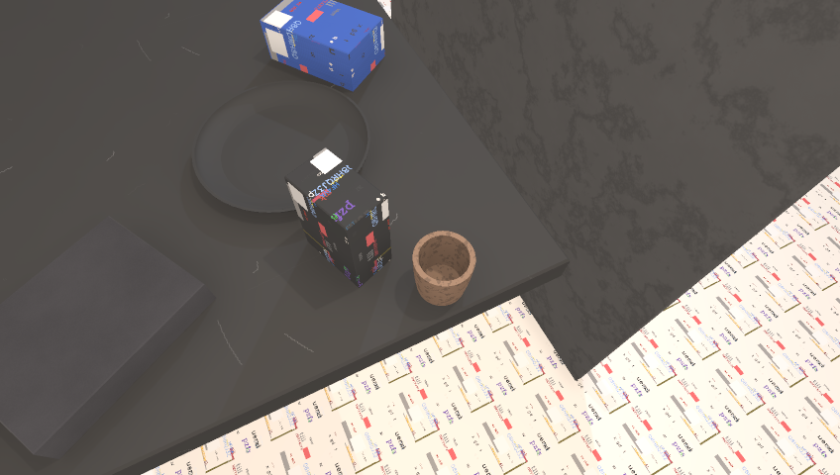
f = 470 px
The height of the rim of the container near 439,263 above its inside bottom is 0.037 meters.
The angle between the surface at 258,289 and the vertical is 90 deg.
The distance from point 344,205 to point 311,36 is 0.220 meters.
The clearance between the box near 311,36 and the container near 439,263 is 0.194 meters.
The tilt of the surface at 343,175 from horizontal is 0 deg.
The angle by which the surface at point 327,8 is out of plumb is 90 deg.
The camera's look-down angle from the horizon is 59 deg.
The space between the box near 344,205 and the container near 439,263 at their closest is 0.021 meters.
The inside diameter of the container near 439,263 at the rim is 0.034 meters.
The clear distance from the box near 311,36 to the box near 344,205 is 0.141 meters.
